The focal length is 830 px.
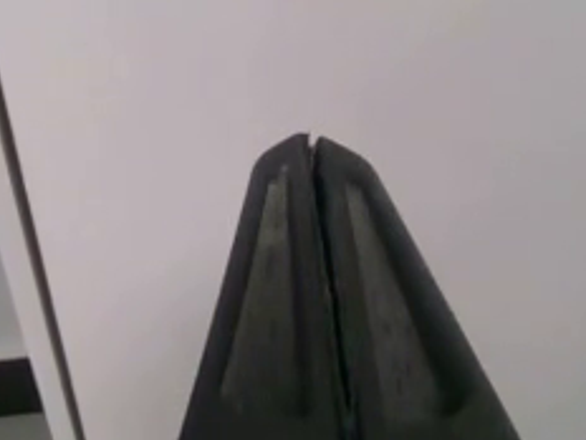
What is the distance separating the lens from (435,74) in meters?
0.270

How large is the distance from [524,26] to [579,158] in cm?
6.3

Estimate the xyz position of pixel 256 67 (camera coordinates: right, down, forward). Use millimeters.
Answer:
(-12, -48, 258)

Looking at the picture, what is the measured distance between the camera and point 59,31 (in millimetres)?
241

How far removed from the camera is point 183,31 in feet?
0.808

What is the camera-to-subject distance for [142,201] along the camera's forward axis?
0.942ft

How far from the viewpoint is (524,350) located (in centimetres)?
37.3

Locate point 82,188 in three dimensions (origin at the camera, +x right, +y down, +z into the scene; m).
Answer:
(-0.073, -0.011, 0.280)

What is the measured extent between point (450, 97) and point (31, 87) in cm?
13.5

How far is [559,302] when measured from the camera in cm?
35.5

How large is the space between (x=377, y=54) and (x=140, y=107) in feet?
0.253

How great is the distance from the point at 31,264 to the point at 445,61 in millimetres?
164

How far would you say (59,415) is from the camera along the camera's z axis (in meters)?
0.361

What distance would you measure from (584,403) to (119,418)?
0.722 ft

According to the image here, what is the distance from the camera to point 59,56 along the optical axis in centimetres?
24.7

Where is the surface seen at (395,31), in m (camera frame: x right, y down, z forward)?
(0.031, -0.058, 0.257)

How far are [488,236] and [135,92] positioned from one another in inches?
5.81

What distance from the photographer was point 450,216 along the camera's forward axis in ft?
1.024
